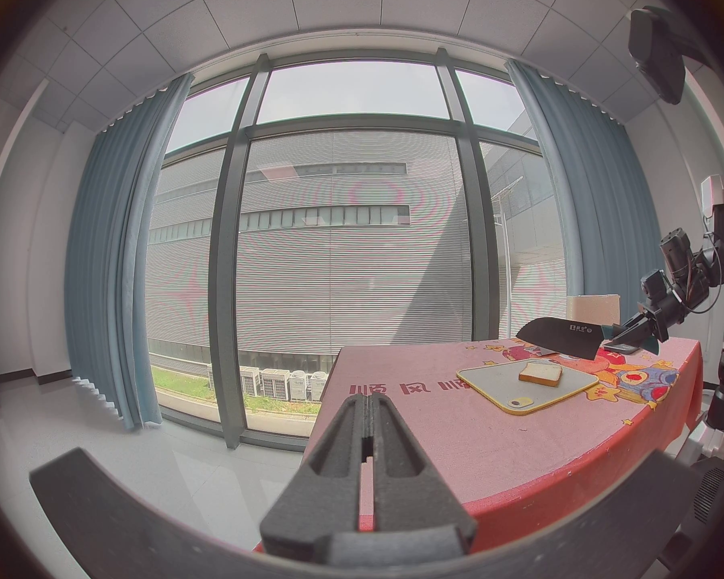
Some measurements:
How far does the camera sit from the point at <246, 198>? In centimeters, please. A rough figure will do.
Around 114cm
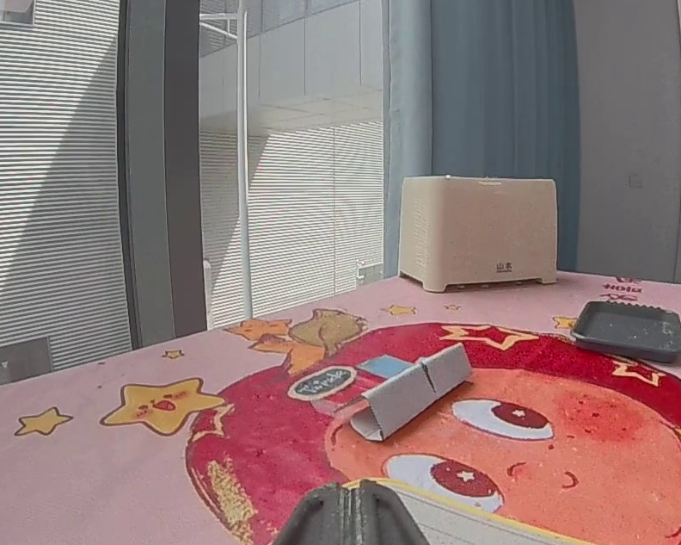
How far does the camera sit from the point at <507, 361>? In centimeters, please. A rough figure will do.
Around 37cm
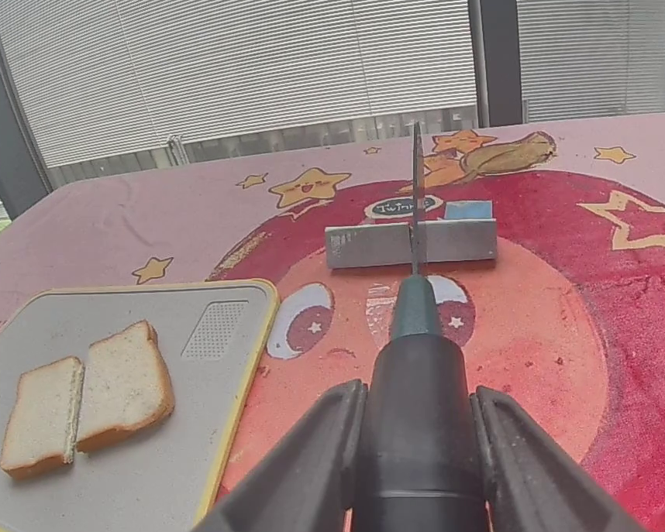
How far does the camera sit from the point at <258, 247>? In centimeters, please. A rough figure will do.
Around 34cm
